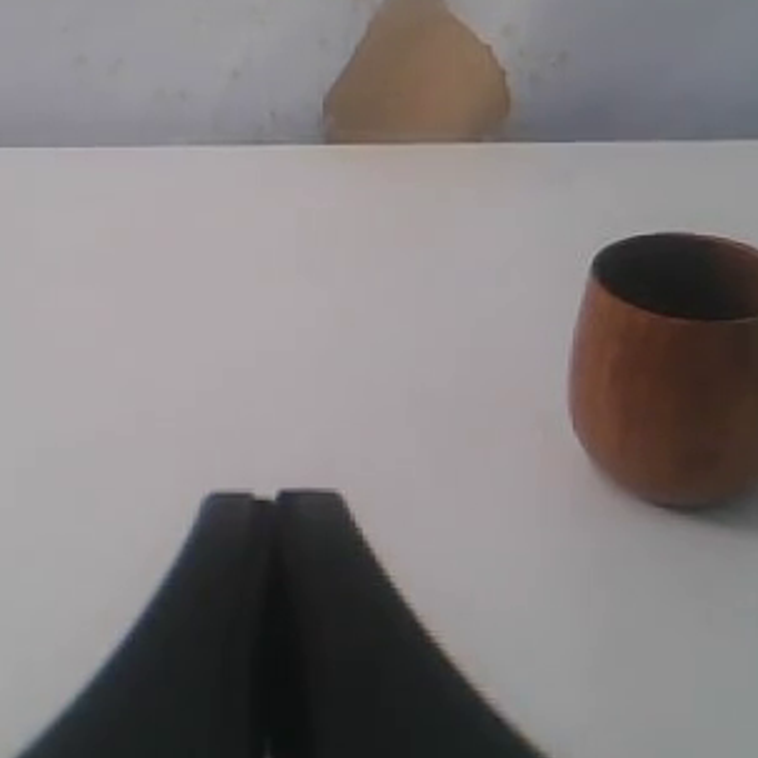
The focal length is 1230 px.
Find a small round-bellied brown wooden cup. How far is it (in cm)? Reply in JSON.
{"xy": [686, 343], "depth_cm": 37.1}
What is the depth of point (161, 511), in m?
0.410
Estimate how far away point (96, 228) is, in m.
0.625
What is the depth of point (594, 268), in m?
0.413
